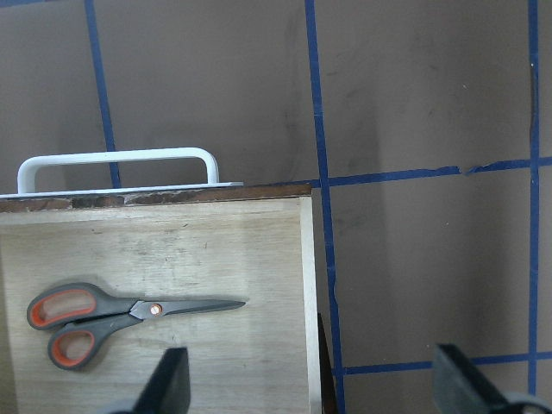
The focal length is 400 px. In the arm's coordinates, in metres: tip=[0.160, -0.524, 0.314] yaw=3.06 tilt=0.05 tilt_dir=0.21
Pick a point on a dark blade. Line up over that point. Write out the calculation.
Dark blade: pixel (144, 310)
Where the gripper would land: (303, 258)
Offset right in the picture: about -0.145 m
Offset up in the picture: about -0.056 m
Picture right, in the arm's axes = (cos(yaw), sin(yaw)) = (cos(3.06), sin(3.06)) = (-0.997, 0.082)
Picture up, in the arm's axes = (-sin(yaw), cos(yaw)) = (-0.082, -0.997)
Move = offset right * picture right + offset up * picture up = -0.145 * (-0.997, 0.082) + (-0.056) * (-0.082, -0.997) = (0.149, 0.044) m
Target = tip + move = (0.160, -0.524) + (0.149, 0.044) = (0.309, -0.480) m
Distance to move = sqrt(0.149^2 + 0.044^2) = 0.155 m
Lined up to begin with (within 0.02 m)? 0.155 >= 0.02, so no
